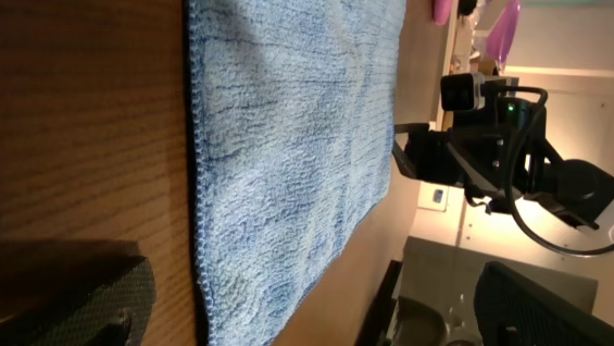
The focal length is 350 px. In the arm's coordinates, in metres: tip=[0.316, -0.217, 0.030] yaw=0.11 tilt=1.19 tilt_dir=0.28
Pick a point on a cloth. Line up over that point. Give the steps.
Cloth: at (295, 16)
Going straight down, the gripper lands at: (183, 243)
Offset right in the picture ~ 0.068 m
Offset up in the picture ~ 0.071 m
Picture right, in the arm's axes = (cos(yaw), sin(yaw)) = (cos(0.11), sin(0.11)) = (0.994, 0.110)
Picture up, in the arm's axes = (-sin(yaw), cos(yaw)) = (-0.110, 0.994)
Move = offset right * picture right + offset up * picture up = 0.068 * (0.994, 0.110) + 0.071 * (-0.110, 0.994) = (0.060, 0.078) m
Goal = tip + move = (0.316, -0.217) + (0.060, 0.078) = (0.376, -0.139) m
Length of the move = sqrt(0.060**2 + 0.078**2) = 0.098 m
Already lined up (within 0.02 m)? 0.098 >= 0.02, so no
